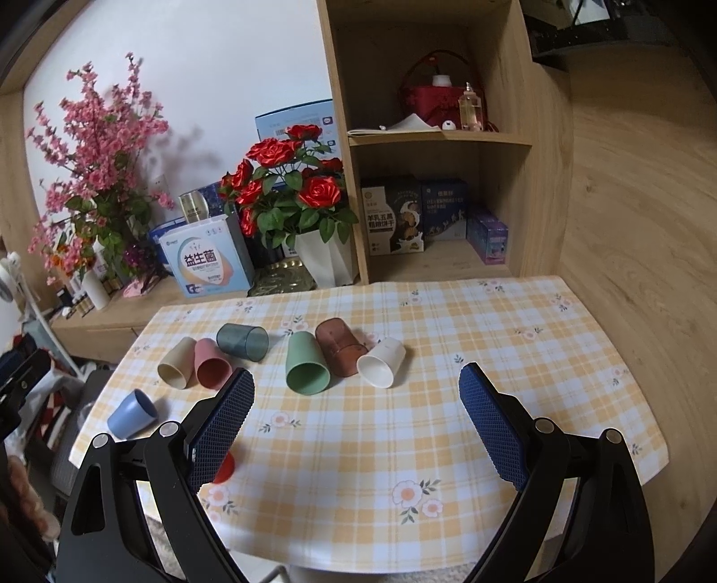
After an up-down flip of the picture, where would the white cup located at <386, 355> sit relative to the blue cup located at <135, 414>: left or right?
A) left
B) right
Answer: B
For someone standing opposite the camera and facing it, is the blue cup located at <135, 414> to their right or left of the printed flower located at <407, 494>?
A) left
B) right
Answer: B
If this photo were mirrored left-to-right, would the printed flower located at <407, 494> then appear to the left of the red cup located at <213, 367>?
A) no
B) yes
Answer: B
